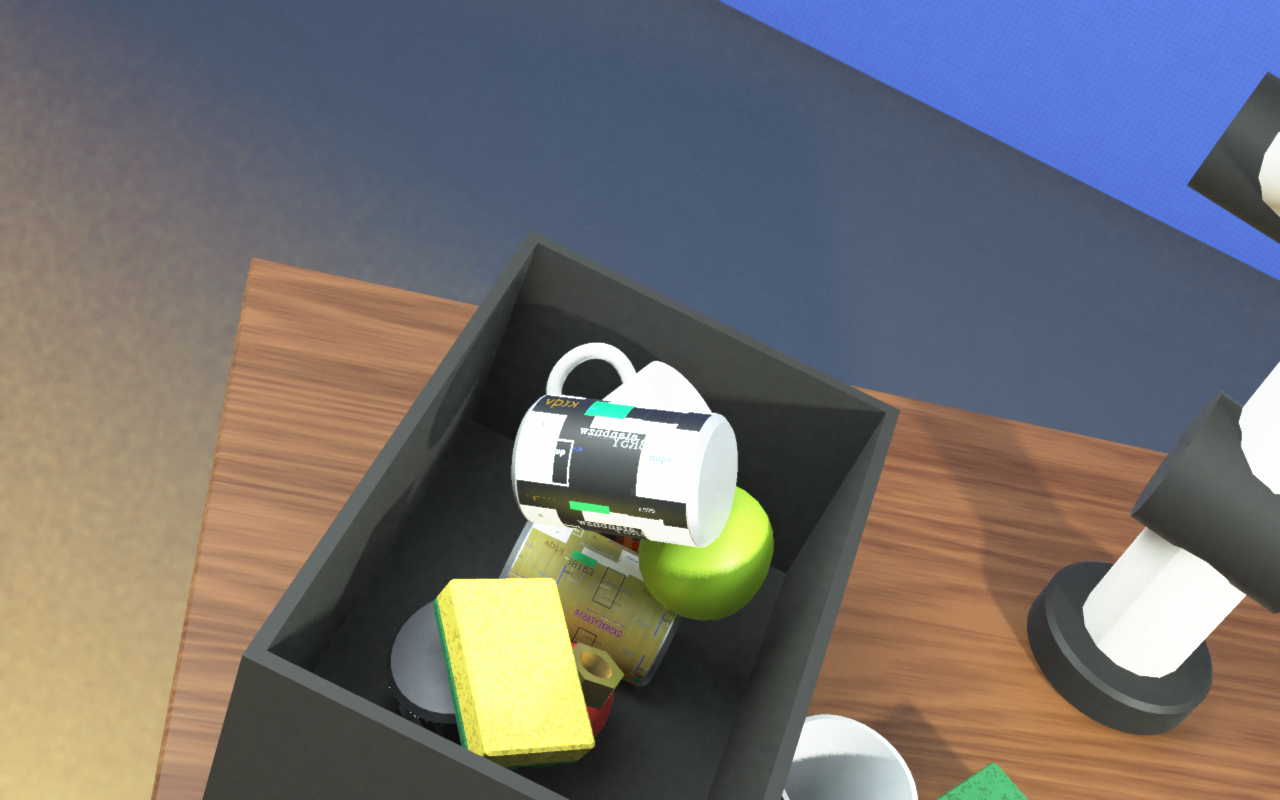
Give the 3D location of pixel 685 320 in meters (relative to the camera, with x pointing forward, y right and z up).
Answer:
(1.043, 0.029, 0.050)

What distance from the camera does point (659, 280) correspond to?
266.2 centimetres

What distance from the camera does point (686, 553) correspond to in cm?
93.9

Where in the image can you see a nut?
[596,674]

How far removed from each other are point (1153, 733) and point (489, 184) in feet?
5.745

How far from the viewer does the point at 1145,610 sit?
1.115m

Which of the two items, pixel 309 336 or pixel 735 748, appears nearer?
pixel 735 748

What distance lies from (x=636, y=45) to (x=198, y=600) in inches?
90.67

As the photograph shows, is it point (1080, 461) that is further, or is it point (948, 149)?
point (948, 149)

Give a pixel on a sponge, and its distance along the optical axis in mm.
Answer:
(513, 672), 875 mm

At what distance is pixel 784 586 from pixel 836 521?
4.51 inches

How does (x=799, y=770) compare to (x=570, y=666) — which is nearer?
(x=570, y=666)

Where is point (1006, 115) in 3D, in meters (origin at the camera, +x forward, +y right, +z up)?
(3.291, 0.729, 0.566)

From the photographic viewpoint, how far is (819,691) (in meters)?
1.089

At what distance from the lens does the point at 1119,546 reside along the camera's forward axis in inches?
50.81

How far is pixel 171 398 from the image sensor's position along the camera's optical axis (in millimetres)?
2161

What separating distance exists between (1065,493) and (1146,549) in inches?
8.09

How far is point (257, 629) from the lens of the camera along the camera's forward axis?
98.1 centimetres

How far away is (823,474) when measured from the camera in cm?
108.4
